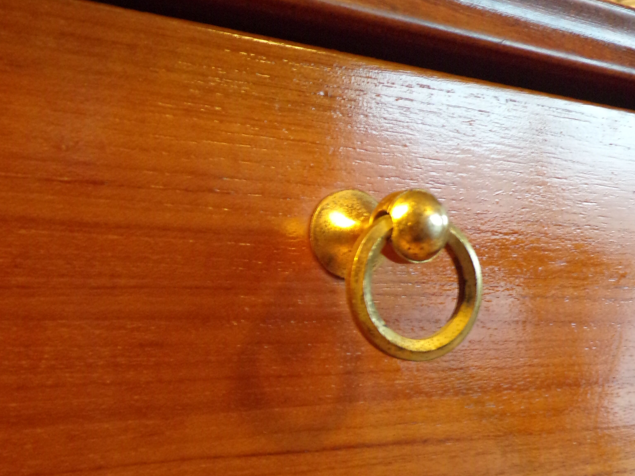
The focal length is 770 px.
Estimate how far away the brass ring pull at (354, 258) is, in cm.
18.4
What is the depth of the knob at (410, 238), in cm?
18.4
